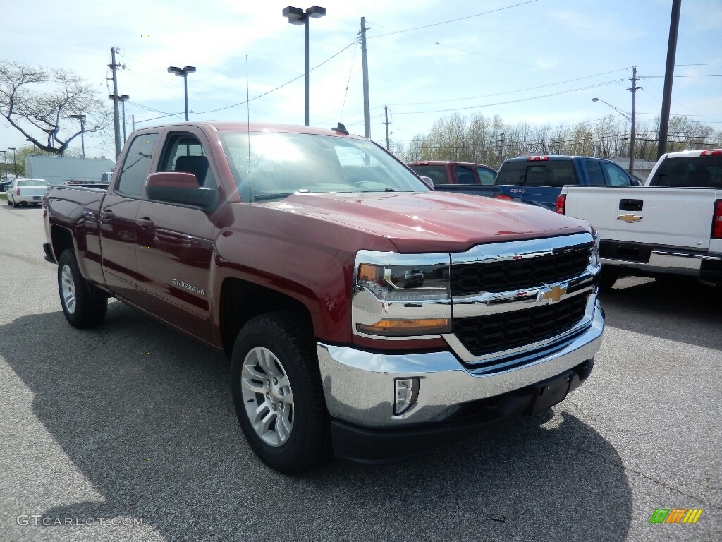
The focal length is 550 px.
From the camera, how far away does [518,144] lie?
65.1m

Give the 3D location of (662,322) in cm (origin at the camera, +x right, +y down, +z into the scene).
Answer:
(323, 56, 587)

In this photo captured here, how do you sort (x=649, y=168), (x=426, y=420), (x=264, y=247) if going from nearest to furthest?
1. (x=426, y=420)
2. (x=264, y=247)
3. (x=649, y=168)

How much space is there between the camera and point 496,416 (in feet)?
8.09

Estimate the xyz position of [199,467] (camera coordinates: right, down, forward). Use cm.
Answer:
(-86, 104, 291)

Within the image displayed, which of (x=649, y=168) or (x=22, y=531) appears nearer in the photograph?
(x=22, y=531)

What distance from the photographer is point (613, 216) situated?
21.1 feet

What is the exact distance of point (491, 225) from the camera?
8.66ft

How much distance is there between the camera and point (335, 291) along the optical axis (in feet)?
7.72

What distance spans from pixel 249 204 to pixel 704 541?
268 cm

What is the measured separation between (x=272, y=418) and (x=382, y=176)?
6.67 ft

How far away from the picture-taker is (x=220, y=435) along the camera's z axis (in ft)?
10.7

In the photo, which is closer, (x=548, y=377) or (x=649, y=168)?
(x=548, y=377)

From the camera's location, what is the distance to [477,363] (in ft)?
7.98

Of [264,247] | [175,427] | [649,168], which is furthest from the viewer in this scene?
[649,168]

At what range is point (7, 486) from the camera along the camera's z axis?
8.89 feet

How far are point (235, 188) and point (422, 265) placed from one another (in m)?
1.44

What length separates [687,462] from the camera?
2.97 metres

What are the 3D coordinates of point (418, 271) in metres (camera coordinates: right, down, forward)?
(0.24, 0.00, 2.28)

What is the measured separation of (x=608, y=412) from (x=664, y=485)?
2.84ft

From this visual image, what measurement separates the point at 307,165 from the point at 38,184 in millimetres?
32881

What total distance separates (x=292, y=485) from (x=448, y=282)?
51.7 inches

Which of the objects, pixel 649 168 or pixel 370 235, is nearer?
pixel 370 235
